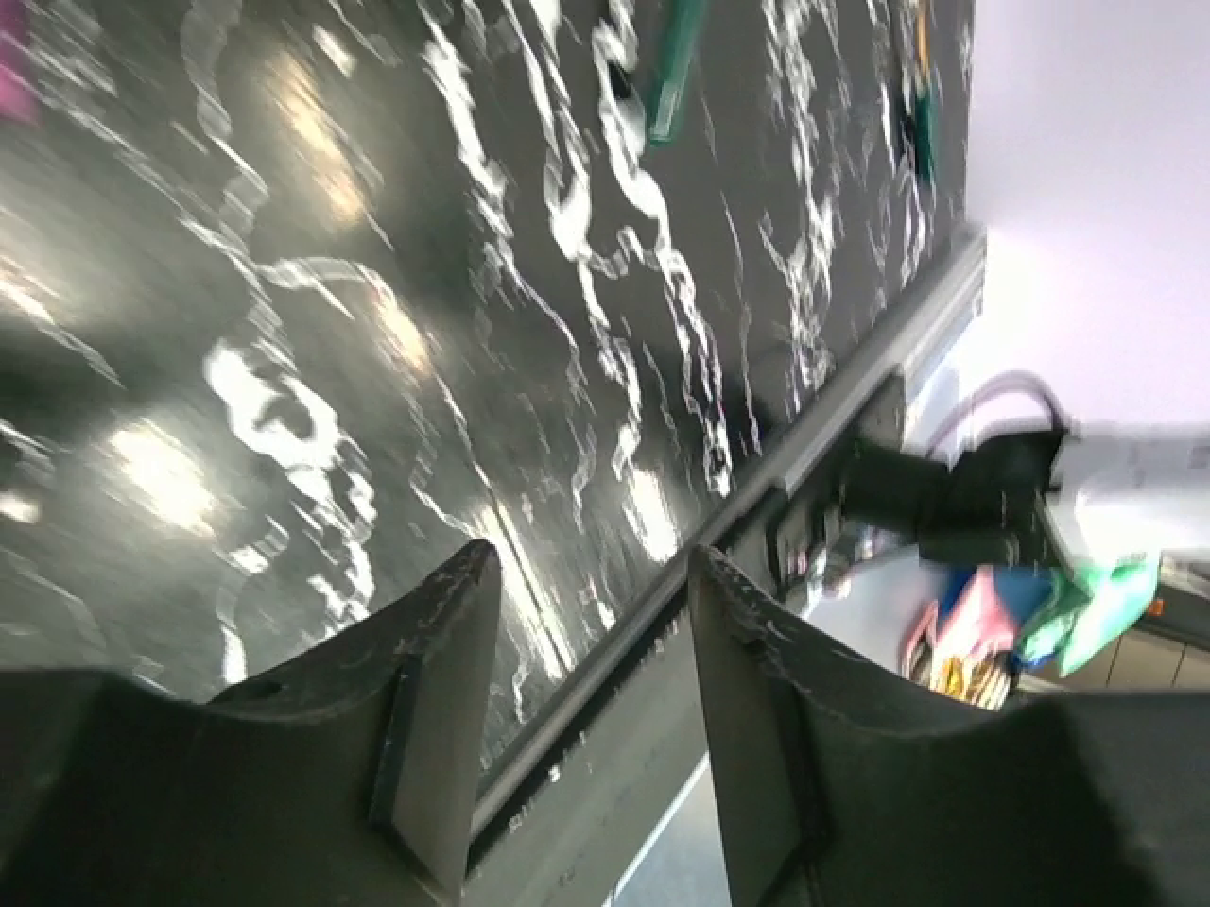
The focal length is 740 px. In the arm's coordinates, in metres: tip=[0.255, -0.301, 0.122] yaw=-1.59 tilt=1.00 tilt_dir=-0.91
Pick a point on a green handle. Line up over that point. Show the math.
Green handle: at (674, 104)
Spot straight below the gripper: (312, 449)
Gap right in the picture: about 0.169 m
Gap up in the picture: about 0.111 m
Picture right, in the arm's axes = (cos(yaw), sin(yaw)) = (cos(-1.59), sin(-1.59)) = (-0.019, -1.000)
Picture up, in the arm's axes = (-sin(yaw), cos(yaw)) = (1.000, -0.019)
Move = gap right * picture right + gap up * picture up = 0.169 * (-0.019, -1.000) + 0.111 * (1.000, -0.019) = (0.108, -0.171) m
New position = tip + move = (0.255, -0.301) + (0.108, -0.171) = (0.363, -0.472) m
Length of the move = sqrt(0.108^2 + (-0.171)^2) = 0.202 m
Lined up before moving (within 0.02 m)? 0.202 >= 0.02, so no
